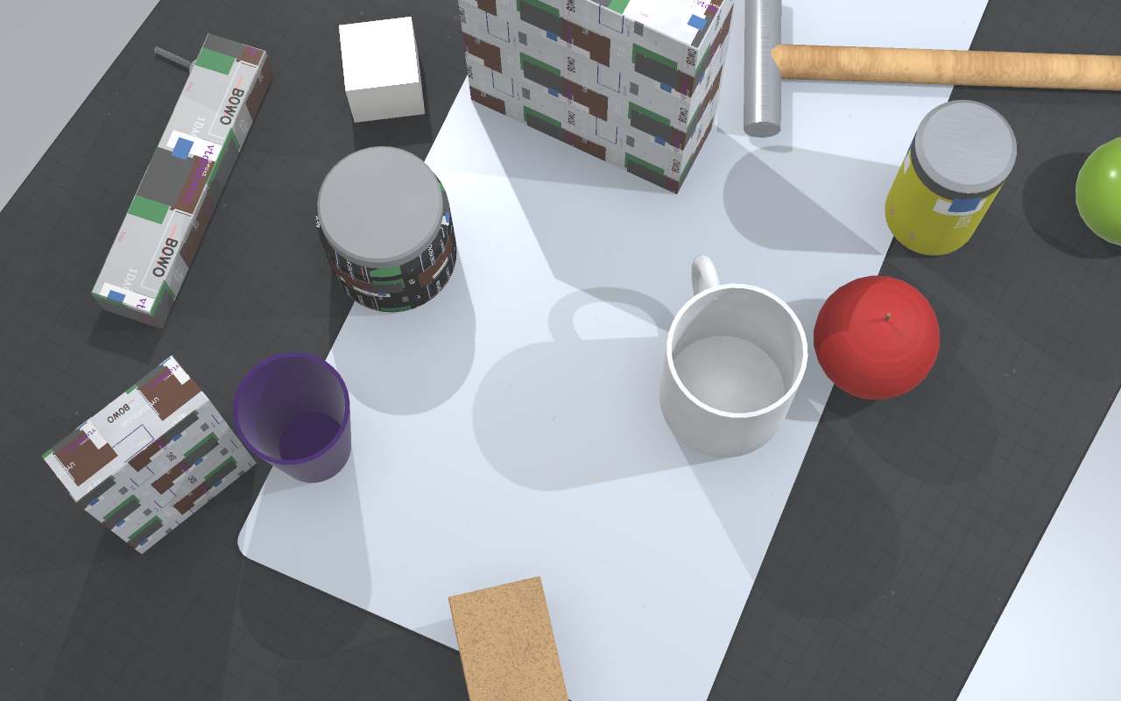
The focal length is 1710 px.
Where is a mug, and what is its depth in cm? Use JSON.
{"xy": [730, 365], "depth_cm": 118.7}
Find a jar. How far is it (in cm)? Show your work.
Pixel: (386, 229)
Edge pixels: (366, 148), (406, 309)
Span in pixels = sqrt((406 - 366)**2 + (309 - 148)**2) = 166 px
True span ~ 11.9 cm
Depth = focal length * true span / span in pixels = 1710 * 11.9 / 166 = 122.6 cm
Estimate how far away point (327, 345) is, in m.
1.200
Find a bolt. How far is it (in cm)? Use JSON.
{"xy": [174, 58], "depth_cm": 126.0}
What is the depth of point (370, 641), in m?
1.138
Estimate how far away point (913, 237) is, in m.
1.192
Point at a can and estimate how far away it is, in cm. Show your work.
Pixel: (949, 176)
Edge pixels: (905, 156), (992, 199)
Span in pixels = sqrt((992 - 905)**2 + (199 - 156)**2) = 97 px
True span ~ 6.3 cm
Depth = focal length * true span / span in pixels = 1710 * 6.3 / 97 = 111.1 cm
